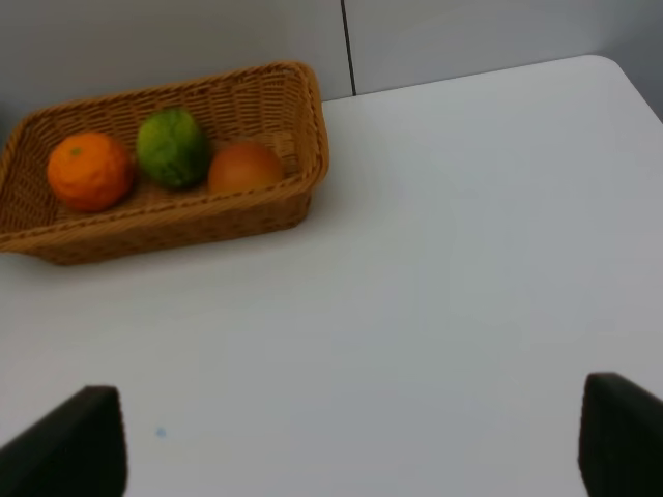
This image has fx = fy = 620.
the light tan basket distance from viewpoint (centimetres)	59.3
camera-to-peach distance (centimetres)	52.9
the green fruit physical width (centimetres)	6.7
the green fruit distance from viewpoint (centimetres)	55.2
